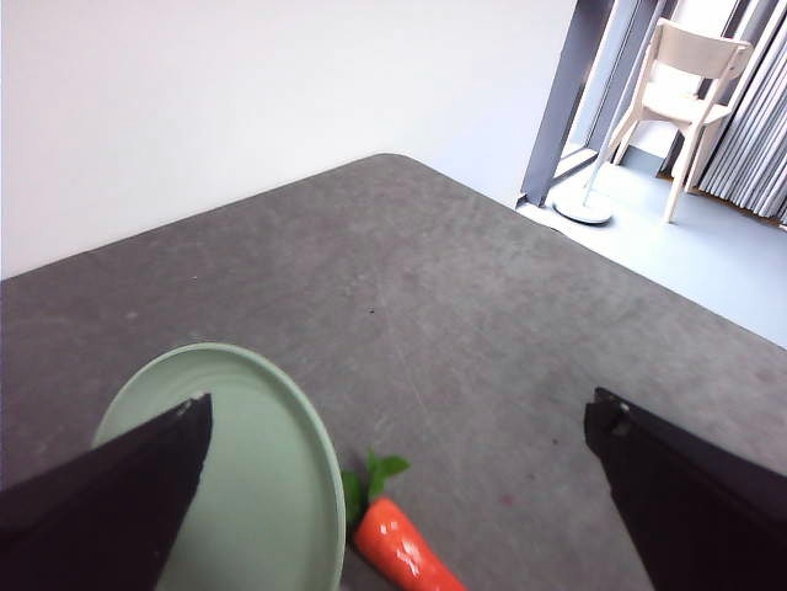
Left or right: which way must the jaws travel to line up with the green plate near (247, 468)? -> Left
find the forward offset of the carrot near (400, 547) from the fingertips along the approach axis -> Approximately 20.1 centimeters
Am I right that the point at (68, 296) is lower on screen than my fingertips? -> No
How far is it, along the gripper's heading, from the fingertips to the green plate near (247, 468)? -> Approximately 18.3 centimeters
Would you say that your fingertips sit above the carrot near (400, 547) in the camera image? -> Yes
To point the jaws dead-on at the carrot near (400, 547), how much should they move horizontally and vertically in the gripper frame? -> Left: 0.2 centimeters; down: 24.0 centimeters
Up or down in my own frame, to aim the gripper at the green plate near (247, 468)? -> Down
